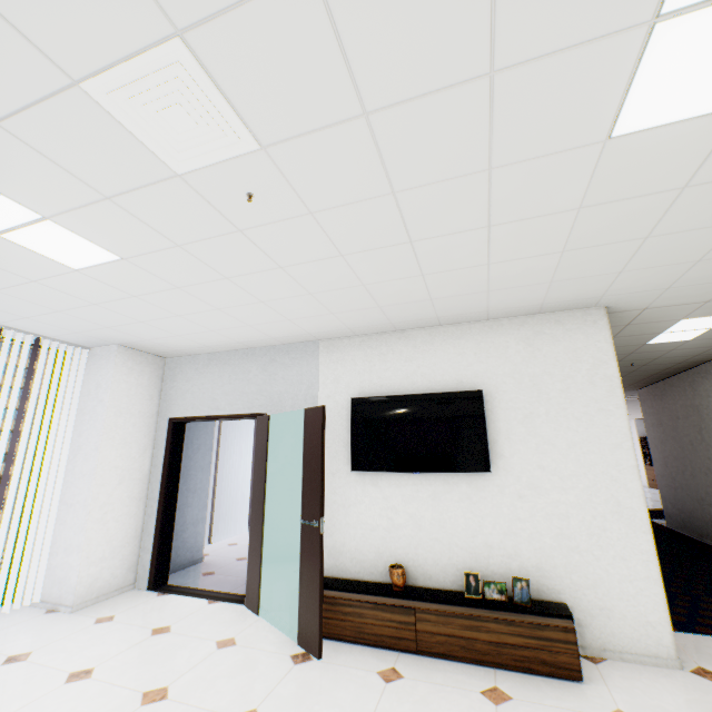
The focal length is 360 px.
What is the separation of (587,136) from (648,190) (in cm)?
66

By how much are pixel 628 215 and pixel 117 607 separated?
588cm

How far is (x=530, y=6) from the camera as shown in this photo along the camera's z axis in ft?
3.74

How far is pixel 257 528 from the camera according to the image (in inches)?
157

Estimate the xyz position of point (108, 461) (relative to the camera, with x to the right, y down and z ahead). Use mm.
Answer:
(-3018, 1282, 4340)

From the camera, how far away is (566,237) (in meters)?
2.38

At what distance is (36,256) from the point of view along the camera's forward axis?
8.36 feet

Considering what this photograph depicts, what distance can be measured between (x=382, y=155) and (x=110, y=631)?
15.4 ft

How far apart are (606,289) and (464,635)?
316 cm

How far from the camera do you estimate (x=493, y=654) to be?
109 inches

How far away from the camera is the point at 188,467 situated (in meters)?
5.50

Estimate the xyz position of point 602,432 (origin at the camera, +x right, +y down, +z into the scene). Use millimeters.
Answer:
(2266, 701, 3273)

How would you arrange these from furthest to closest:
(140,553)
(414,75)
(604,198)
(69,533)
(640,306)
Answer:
(140,553)
(69,533)
(640,306)
(604,198)
(414,75)

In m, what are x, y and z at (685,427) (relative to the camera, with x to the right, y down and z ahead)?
(6.14, 1.34, 6.63)

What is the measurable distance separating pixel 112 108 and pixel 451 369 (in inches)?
132

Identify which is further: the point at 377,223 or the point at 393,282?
the point at 393,282

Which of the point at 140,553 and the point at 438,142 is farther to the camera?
the point at 140,553

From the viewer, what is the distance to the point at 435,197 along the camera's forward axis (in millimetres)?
1994

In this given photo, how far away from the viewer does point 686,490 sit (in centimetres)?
680

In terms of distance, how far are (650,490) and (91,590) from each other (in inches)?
746

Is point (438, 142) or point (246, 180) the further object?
point (246, 180)

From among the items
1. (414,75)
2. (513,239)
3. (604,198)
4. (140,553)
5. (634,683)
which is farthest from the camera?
(140,553)

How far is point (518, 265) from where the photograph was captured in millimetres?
2732
